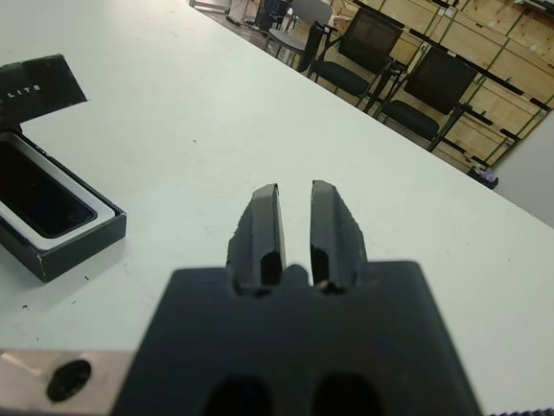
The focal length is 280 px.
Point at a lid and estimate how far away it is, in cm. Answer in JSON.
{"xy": [24, 90], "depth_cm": 14.5}
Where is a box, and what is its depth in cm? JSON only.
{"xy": [49, 219], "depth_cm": 15.3}
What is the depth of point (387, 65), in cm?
245.9
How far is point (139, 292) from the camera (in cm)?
16.5
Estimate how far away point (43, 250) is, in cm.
13.8
